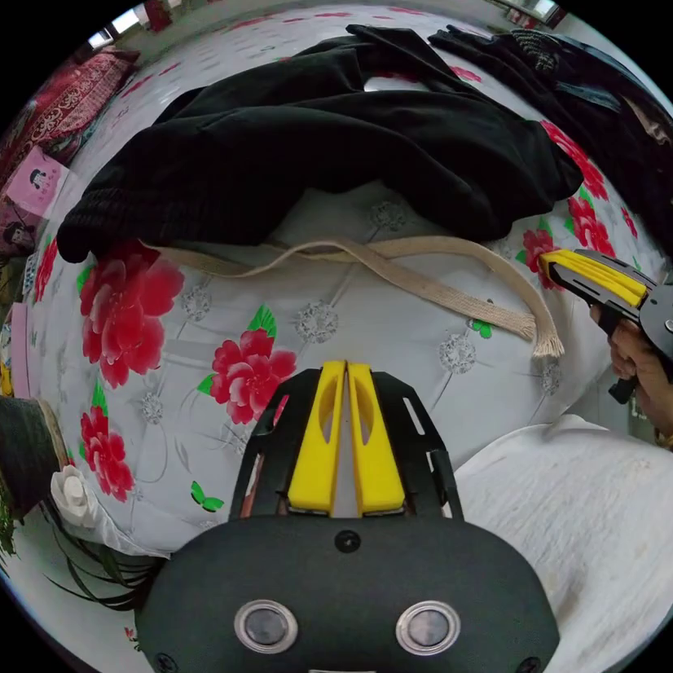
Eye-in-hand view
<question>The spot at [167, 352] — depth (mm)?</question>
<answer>Estimated at 171 mm.</answer>
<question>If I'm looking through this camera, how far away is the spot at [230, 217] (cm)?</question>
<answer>Approximately 14.1 cm.</answer>
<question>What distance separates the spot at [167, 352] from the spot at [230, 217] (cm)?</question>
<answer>Best guess: 12.3 cm.</answer>
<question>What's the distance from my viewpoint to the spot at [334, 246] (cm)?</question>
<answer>16.8 cm.</answer>
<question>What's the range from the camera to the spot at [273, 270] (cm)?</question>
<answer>Roughly 17.4 cm.</answer>
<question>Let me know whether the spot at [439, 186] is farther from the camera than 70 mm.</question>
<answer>yes</answer>
